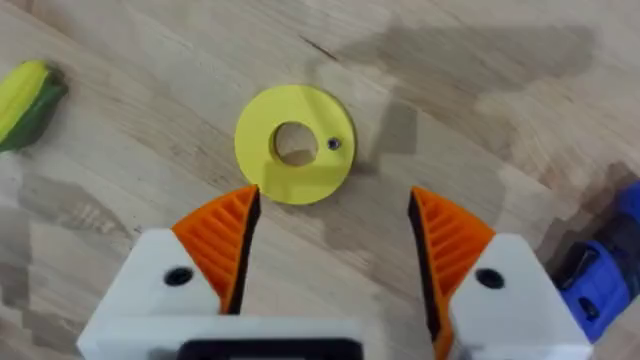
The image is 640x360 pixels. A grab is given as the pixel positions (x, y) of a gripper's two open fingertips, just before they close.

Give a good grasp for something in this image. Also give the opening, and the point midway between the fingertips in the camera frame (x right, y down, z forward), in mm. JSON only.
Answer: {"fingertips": [[244, 89], [295, 143]], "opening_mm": 55, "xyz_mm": [-41, -43, 275]}

